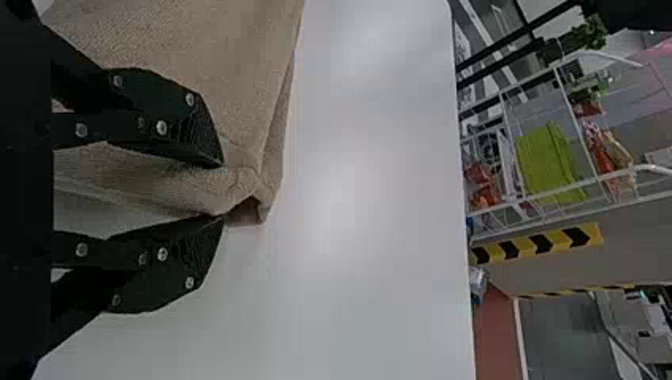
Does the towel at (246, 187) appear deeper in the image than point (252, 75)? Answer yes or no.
no

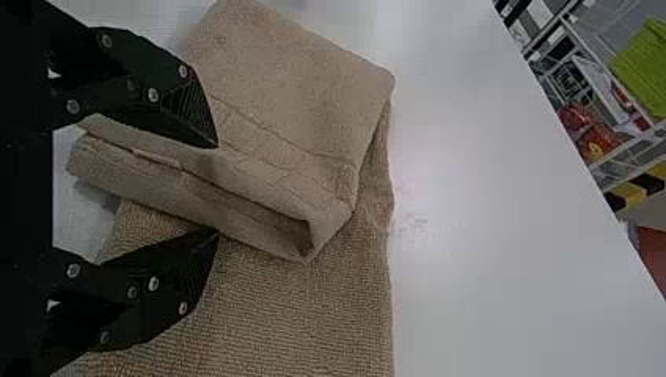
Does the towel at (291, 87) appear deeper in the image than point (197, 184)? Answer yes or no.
yes

